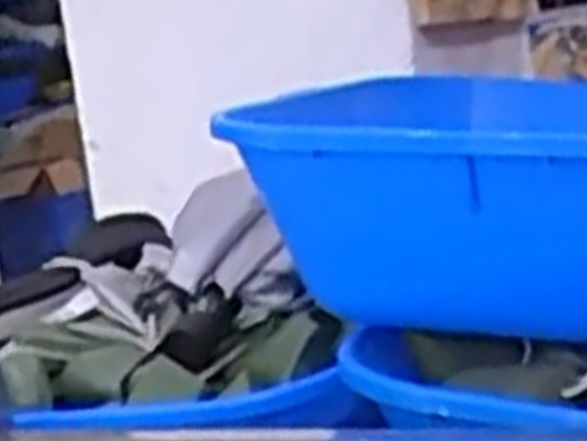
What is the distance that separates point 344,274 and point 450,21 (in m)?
0.680

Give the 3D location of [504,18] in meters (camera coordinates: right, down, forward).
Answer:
(0.300, -0.288, 1.803)

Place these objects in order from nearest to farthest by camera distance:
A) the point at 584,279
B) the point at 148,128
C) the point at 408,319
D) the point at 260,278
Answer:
the point at 584,279, the point at 408,319, the point at 260,278, the point at 148,128

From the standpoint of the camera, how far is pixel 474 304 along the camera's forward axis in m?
0.984

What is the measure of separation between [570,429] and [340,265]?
10.30 inches

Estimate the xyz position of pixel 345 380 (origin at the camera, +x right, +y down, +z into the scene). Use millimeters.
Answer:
(39, 120, 973)

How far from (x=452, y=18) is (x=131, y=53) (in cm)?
41.8

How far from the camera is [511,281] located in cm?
95.3

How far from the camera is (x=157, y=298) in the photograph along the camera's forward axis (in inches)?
52.11

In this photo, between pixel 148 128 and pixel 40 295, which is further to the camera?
pixel 148 128

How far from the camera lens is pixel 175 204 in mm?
1612

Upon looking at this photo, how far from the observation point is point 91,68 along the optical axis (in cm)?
166.6

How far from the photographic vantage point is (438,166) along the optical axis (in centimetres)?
90.2

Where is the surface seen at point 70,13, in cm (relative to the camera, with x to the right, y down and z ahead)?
(-28.9, -27.0, 169.7)

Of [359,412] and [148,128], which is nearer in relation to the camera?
[359,412]

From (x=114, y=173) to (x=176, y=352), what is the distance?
0.561 meters

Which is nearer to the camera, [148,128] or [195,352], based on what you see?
[195,352]

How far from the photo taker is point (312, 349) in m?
1.270

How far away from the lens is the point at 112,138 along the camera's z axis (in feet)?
5.547

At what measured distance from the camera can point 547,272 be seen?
0.935 meters

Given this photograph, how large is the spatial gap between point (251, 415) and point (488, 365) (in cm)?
19.2

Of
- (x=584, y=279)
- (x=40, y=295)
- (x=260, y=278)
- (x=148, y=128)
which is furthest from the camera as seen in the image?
(x=148, y=128)

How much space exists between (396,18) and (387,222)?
1.986 ft
